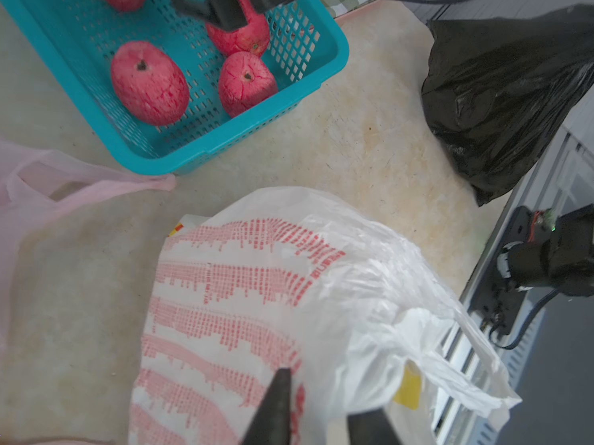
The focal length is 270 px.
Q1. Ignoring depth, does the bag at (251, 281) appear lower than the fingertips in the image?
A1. No

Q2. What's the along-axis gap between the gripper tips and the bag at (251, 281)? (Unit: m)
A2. 0.048 m

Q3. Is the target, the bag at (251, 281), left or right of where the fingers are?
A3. Left

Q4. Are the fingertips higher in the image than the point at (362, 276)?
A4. No

